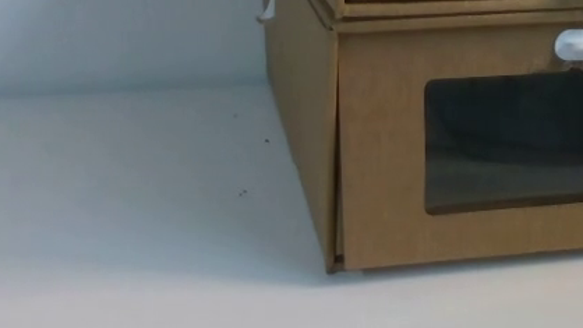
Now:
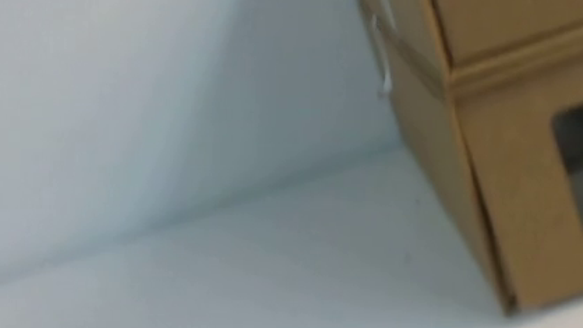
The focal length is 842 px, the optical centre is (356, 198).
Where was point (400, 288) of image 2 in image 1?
[229, 218]
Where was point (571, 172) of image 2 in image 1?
[430, 143]
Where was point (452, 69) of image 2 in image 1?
[347, 3]
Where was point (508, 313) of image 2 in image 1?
[330, 271]
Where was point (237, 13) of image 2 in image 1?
out of view
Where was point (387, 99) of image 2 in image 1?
[262, 28]
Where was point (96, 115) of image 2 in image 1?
out of view
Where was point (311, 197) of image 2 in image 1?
[156, 107]
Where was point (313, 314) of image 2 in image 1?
[128, 223]
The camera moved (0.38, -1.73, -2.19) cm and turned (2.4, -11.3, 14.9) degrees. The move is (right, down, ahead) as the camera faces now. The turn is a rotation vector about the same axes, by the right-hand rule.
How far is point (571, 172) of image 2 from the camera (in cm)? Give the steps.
In image 1: (430, 143)
Lens distortion: small
Corrected for the turn = (430, 143) rotated by (-2.4, 11.3, -14.9) degrees = (587, 137)
Disparity in y = 137 - 172 = -35 px
Pixels from centre = 137 - 198 = -61 px
Depth = (focal length * move down - pixels from centre * move ahead) / disparity = (842 * (-1.73) - (-61) * (-2.19)) / (-35) = (-1456.66 - 133.59) / (-35) = -1590.25 / (-35) = 45.4 cm
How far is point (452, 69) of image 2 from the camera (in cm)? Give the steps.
In image 1: (347, 3)
Lens distortion: small
Corrected for the turn = (347, 3) rotated by (-2.4, 11.3, -14.9) degrees = (466, 25)
Disparity in y = 25 - 69 = -44 px
Pixels from centre = 25 - 198 = -173 px
Depth = (focal length * move down - pixels from centre * move ahead) / disparity = (842 * (-1.73) - (-173) * (-2.19)) / (-44) = (-1456.66 - 378.87) / (-44) = -1835.53 / (-44) = 41.7 cm
